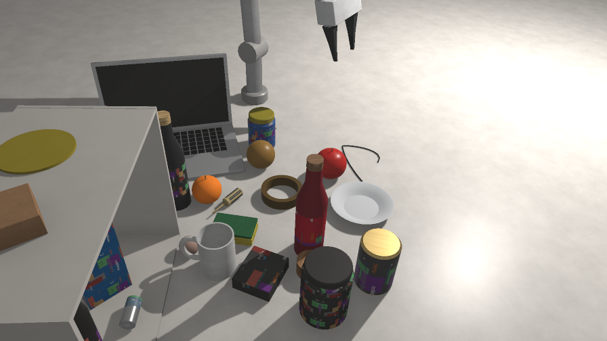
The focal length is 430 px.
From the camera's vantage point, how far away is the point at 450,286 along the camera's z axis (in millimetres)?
836

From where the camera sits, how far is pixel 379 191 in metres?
1.024

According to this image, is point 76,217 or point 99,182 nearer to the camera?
point 76,217

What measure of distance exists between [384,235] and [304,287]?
0.179 m

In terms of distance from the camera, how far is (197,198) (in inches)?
37.74

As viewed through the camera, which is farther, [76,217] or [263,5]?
[263,5]

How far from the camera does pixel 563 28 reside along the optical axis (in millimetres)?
2030

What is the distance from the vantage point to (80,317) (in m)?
0.578

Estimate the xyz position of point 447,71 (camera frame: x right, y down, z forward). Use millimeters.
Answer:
(533, -367, 1604)

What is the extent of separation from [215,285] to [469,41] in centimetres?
155.6

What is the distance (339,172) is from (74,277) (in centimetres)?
68.6

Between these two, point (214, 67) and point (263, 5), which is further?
point (263, 5)

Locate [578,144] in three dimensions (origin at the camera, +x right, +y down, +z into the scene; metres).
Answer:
(0.796, -0.075, 1.252)

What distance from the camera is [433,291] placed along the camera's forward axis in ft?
2.705

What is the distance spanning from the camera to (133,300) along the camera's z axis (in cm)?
74.4

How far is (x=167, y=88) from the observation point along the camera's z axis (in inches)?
44.67

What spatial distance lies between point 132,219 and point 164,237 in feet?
0.239
